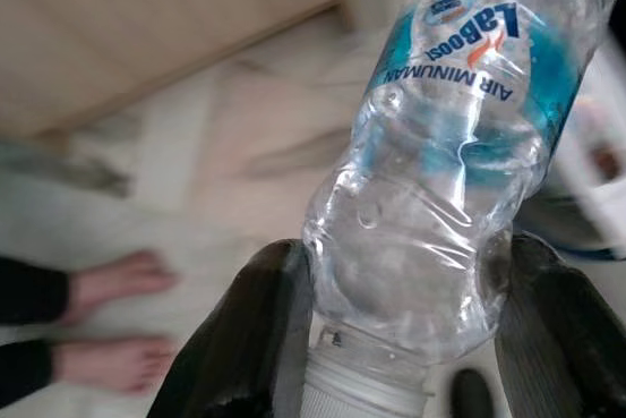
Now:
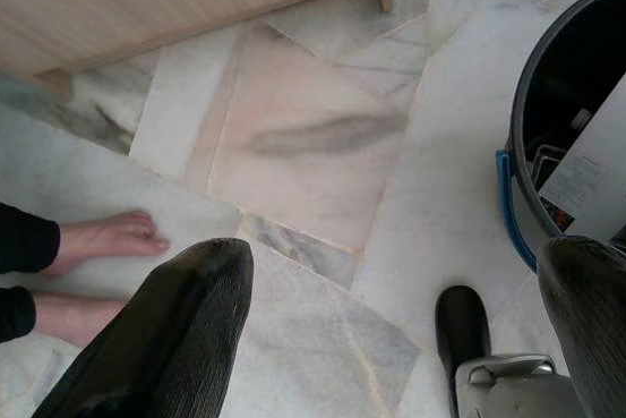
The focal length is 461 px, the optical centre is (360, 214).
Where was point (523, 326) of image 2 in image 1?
hidden
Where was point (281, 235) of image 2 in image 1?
hidden
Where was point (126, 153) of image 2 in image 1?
[125, 198]
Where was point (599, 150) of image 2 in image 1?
hidden
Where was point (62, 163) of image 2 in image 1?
[67, 216]
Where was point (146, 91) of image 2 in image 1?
[138, 137]
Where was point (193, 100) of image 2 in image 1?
[183, 138]
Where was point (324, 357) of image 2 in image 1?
hidden
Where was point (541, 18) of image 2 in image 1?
hidden
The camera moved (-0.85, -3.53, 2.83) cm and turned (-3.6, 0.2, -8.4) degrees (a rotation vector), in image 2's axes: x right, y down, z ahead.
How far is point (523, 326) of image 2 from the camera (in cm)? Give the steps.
Match in image 1: hidden, so can't triangulate
Depth by eye ~ 62.4 cm
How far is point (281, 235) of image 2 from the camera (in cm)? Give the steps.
Match in image 1: hidden, so can't triangulate
Depth by eye ~ 68.6 cm
